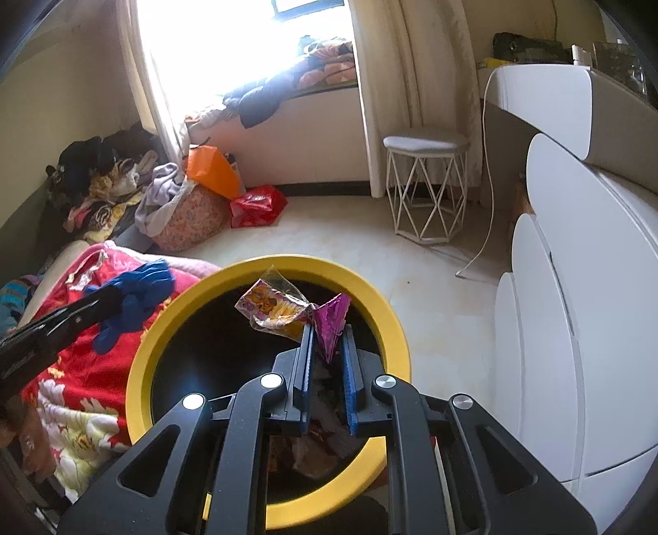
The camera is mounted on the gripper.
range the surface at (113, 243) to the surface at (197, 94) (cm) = 167.1
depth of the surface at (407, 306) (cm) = 82.6
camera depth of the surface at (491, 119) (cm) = 79.5
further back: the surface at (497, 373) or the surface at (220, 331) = surface at (497, 373)
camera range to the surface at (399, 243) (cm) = 107.4
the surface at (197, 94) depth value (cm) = 153.9
